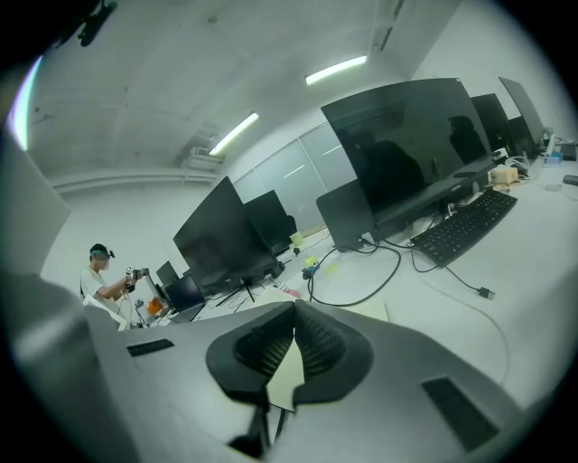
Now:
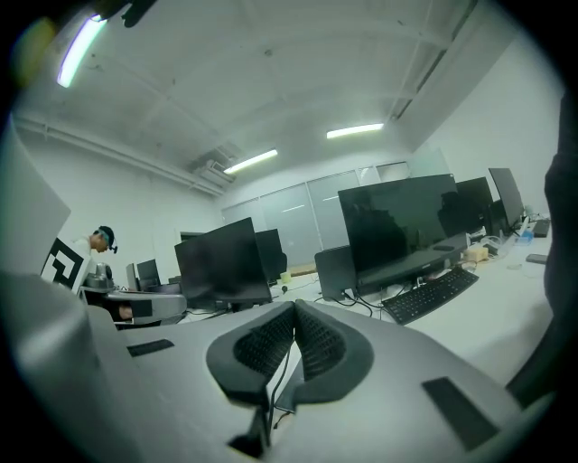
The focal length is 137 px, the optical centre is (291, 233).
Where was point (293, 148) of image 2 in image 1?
[275, 106]
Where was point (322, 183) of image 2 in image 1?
[316, 134]
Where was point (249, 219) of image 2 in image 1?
[226, 179]
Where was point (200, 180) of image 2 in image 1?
[190, 171]
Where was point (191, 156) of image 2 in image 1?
[174, 152]
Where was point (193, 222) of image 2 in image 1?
hidden
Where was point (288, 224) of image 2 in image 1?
[295, 190]
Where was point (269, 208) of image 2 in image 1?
[267, 177]
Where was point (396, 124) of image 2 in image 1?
[380, 56]
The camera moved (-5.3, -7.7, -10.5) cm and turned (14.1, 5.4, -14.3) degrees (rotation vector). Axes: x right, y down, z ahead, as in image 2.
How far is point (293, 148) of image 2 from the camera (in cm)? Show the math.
Match in image 1: (275, 106)
Lens distortion: too large to triangulate
Depth ≈ 337.8 cm
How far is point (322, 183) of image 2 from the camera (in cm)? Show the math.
Match in image 1: (316, 134)
Lens distortion: too large to triangulate
Depth ≈ 326.0 cm
